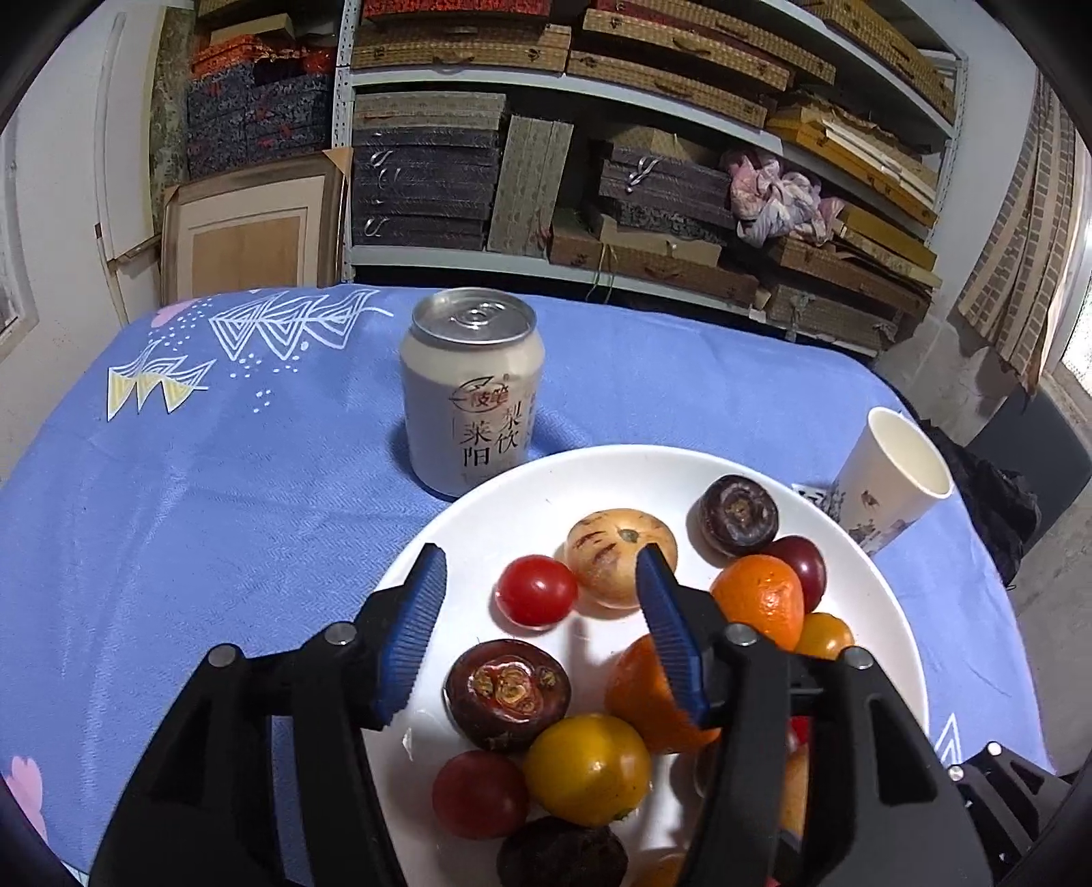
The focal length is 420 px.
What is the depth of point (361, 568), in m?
0.171
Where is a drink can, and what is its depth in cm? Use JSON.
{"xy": [471, 389], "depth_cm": 16.2}
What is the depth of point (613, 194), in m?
0.919
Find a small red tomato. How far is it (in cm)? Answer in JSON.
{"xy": [536, 591], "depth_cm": 14.4}
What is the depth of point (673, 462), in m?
0.201
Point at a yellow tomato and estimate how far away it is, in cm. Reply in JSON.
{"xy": [587, 768], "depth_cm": 8.7}
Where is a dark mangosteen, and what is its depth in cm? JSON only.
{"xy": [509, 693], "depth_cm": 11.7}
